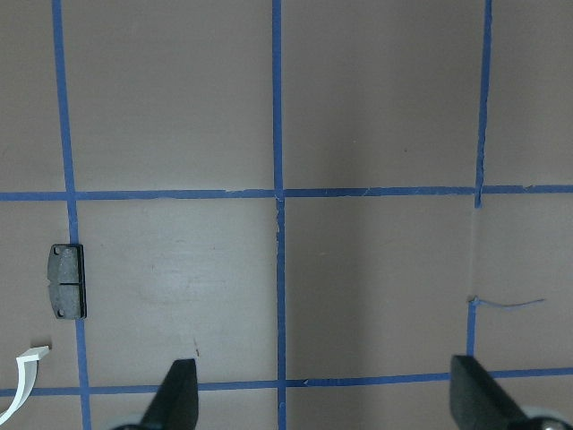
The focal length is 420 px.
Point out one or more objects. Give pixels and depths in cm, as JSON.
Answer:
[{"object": "small black block", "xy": [67, 280], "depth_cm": 48.1}]

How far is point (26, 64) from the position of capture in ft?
1.494

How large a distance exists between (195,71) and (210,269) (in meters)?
0.229

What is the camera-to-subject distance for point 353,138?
0.487m

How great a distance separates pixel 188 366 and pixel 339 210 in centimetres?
37.4

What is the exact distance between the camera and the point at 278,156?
48.5 centimetres

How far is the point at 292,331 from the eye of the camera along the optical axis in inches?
20.16

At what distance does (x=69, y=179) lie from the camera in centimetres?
47.4

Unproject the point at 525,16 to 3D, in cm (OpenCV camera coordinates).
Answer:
(27.6, -23.3, 48.0)

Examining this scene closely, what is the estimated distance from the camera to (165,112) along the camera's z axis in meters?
0.471

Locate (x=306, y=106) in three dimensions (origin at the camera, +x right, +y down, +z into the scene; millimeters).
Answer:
(20, -128, 479)

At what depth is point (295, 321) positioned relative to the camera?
20.11 inches

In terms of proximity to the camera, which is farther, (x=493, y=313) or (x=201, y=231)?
(x=493, y=313)

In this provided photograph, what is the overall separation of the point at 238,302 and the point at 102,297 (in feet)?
0.528

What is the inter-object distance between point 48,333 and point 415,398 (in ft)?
1.512

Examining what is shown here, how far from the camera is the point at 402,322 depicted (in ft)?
1.702
